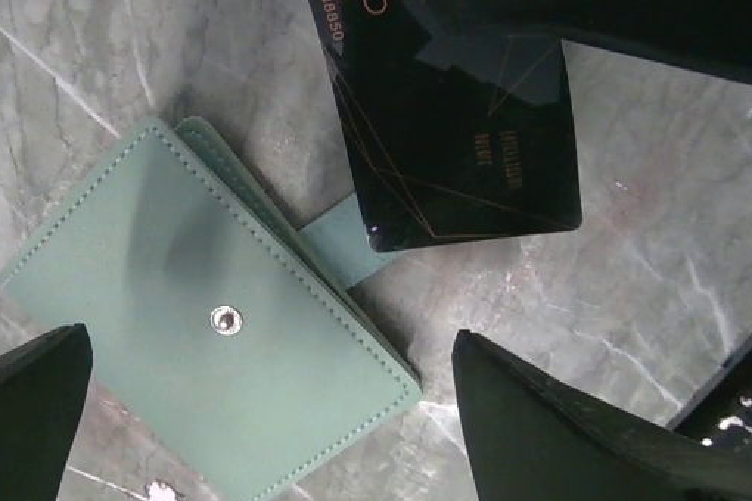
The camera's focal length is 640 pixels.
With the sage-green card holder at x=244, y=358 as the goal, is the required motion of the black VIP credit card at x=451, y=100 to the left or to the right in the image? left
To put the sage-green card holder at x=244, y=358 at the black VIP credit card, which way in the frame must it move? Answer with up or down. up
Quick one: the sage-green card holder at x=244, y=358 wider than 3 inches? yes
